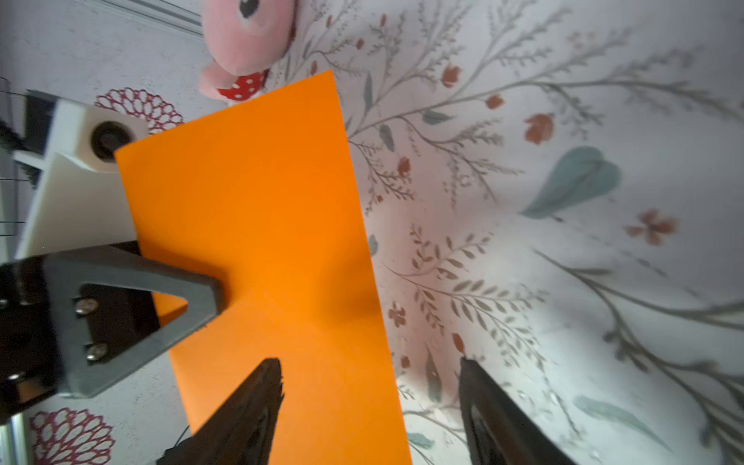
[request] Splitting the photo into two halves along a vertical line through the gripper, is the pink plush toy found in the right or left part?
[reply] left
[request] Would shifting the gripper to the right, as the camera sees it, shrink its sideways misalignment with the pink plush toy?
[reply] no
